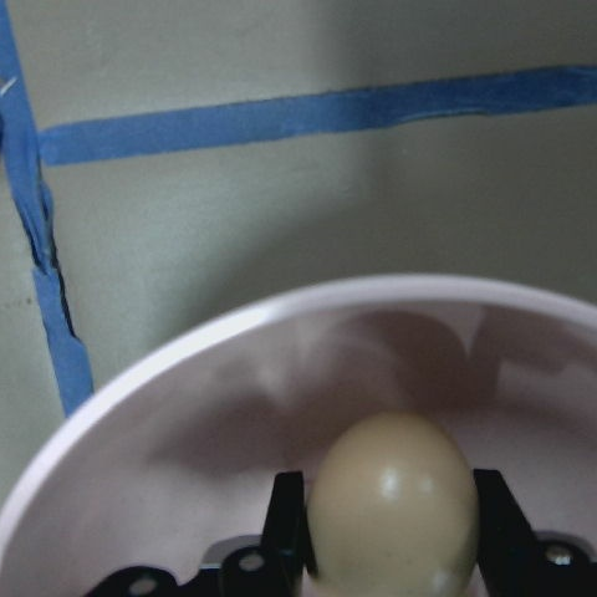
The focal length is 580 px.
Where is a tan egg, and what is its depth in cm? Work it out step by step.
Location: (392, 500)
Endpoints: (307, 504), (478, 504)
Size in pixels = 478 − 307 = 171 px
Real size ≈ 4.0 cm
Depth = focal length × real size / size in pixels = 580 × 4.0 / 171 = 13.6 cm
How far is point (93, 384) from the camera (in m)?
0.153
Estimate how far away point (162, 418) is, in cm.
13.7
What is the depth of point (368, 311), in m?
0.139
